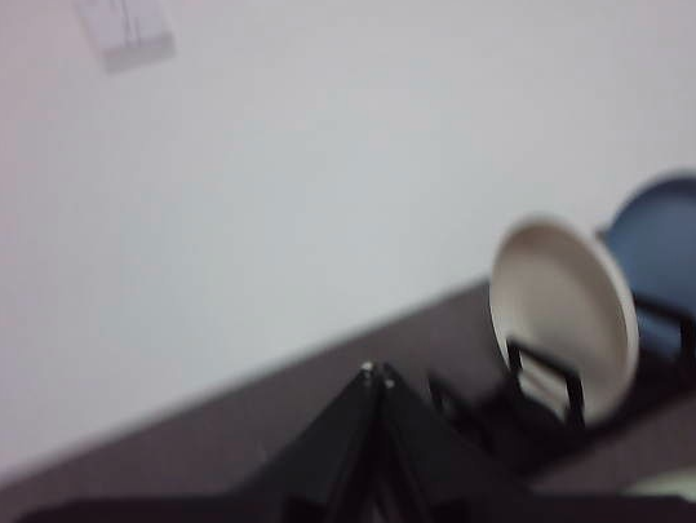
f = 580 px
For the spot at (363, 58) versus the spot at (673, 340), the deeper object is the spot at (363, 58).
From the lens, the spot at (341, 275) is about 87 centimeters away.
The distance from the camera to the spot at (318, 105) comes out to 79 centimeters.
